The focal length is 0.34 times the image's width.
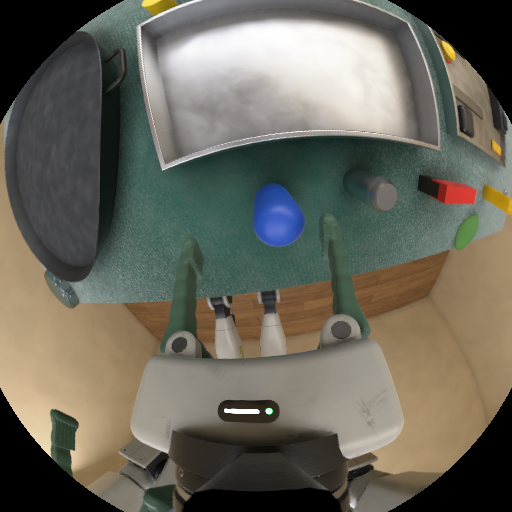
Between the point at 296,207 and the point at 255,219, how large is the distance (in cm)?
4.3

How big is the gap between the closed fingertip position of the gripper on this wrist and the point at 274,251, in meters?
0.128

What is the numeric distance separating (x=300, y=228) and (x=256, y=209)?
0.050 m

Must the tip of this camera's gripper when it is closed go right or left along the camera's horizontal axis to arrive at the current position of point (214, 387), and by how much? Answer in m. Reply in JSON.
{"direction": "left", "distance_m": 0.016}

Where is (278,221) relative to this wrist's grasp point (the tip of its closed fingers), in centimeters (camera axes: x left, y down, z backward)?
(-1.9, -1.4, 1.4)

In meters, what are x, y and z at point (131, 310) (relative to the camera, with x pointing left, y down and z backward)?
(1.505, 0.659, -1.650)

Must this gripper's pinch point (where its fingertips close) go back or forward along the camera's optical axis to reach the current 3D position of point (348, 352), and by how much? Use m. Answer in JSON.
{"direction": "back", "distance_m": 0.129}

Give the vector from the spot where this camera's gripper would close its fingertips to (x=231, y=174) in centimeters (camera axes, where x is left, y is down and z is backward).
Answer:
(3.7, -9.7, -5.1)

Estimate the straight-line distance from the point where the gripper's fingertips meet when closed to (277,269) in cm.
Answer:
15.7

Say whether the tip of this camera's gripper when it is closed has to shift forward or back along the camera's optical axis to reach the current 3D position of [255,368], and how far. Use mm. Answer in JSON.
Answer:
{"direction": "back", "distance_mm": 126}

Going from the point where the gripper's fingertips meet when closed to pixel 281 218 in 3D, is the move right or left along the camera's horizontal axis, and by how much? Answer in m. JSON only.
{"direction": "right", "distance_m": 0.022}

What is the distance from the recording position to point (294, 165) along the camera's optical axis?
21.8cm

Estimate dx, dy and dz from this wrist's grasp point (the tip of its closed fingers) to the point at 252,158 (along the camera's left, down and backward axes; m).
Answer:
(0.007, -0.116, -0.038)

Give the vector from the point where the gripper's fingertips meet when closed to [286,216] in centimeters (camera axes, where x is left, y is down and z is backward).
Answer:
(-2.7, -1.8, 1.7)

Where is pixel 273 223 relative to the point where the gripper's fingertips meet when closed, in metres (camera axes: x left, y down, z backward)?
(-0.014, -0.012, 0.013)

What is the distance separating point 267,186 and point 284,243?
0.302 ft

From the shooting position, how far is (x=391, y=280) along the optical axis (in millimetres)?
1364

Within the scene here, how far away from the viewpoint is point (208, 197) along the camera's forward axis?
0.245 meters

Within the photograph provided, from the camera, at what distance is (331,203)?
9.78 inches

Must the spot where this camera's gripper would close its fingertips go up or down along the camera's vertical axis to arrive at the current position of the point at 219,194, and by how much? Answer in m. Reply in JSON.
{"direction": "up", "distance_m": 0.073}
